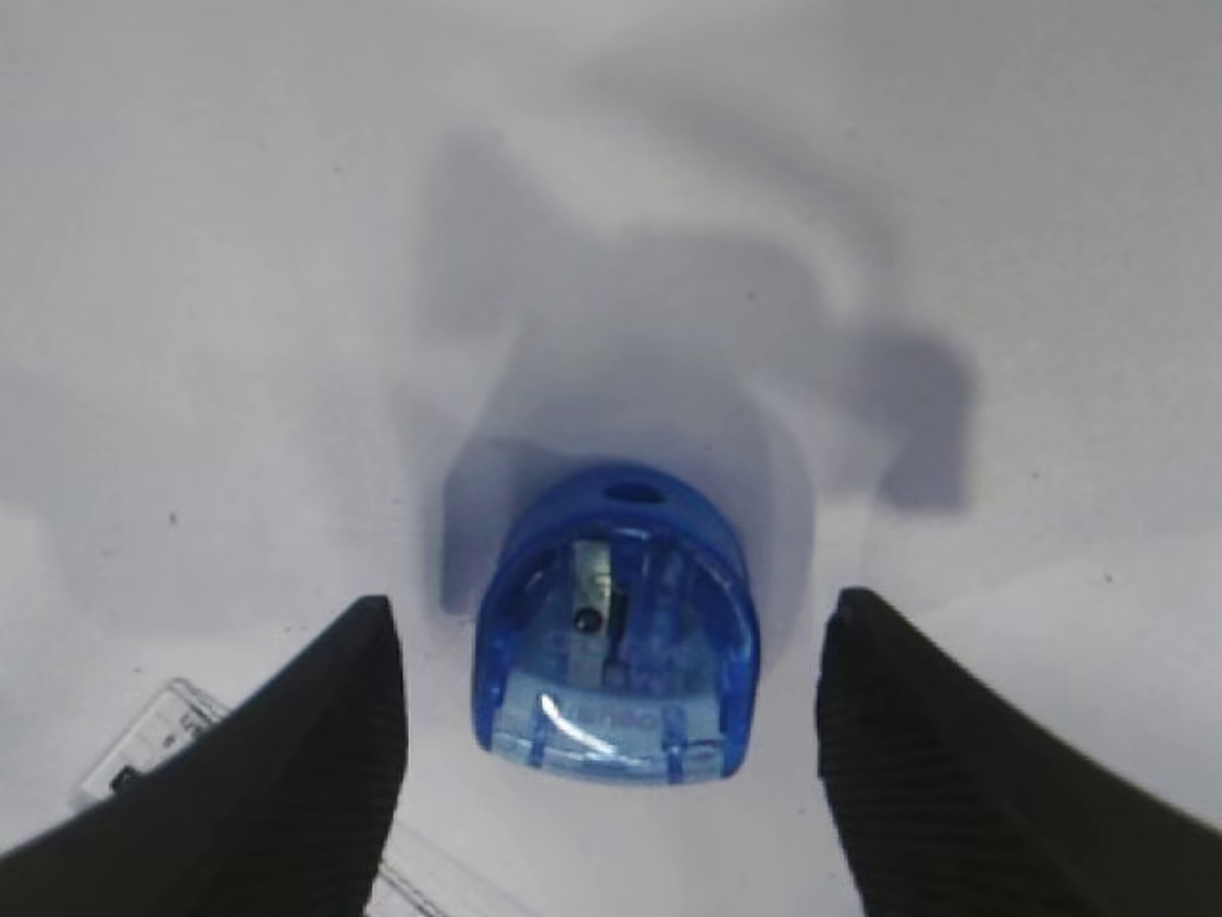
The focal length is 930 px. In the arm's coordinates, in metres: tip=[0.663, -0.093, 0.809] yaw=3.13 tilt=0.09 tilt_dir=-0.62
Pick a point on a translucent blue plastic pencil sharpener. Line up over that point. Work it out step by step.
Translucent blue plastic pencil sharpener: at (615, 648)
Spot straight below the gripper: (605, 618)
Offset right in the picture ≈ 0.002 m
Offset up in the picture ≈ -0.003 m
Picture right, in the arm's axes = (cos(yaw), sin(yaw)) = (cos(3.13), sin(3.13)) = (-1.000, 0.012)
Picture up, in the arm's axes = (-sin(yaw), cos(yaw)) = (-0.012, -1.000)
Move = offset right · picture right + offset up · picture up = 0.002 · (-1.000, 0.012) + (-0.003) · (-0.012, -1.000) = (-0.002, 0.003) m
Target = tip + move = (0.663, -0.093) + (-0.002, 0.003) = (0.661, -0.090) m
Length of the move = √((-0.002)² + 0.003²) = 0.004 m
Lined up to begin with (within 0.02 m)? 0.004 < 0.02, so yes
